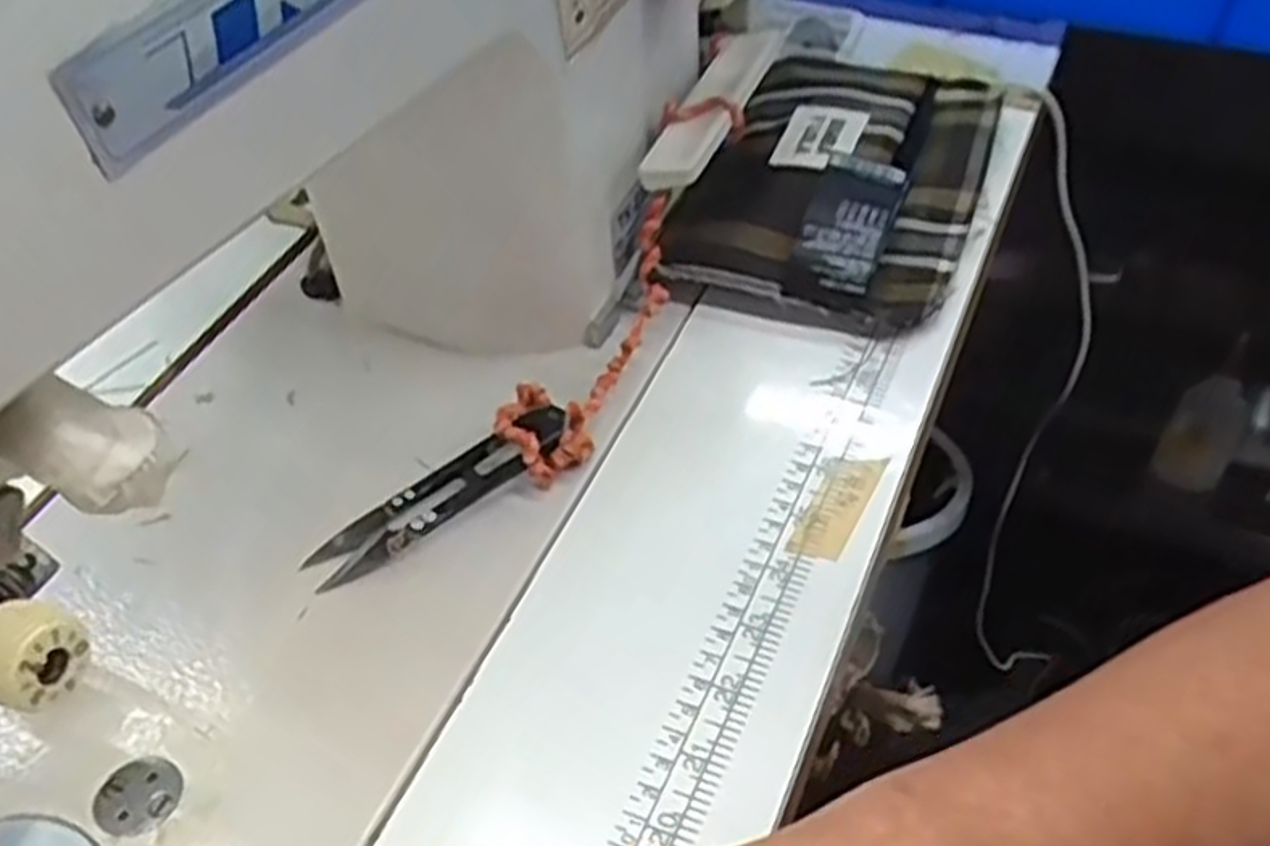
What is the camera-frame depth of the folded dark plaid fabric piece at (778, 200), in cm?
50.5
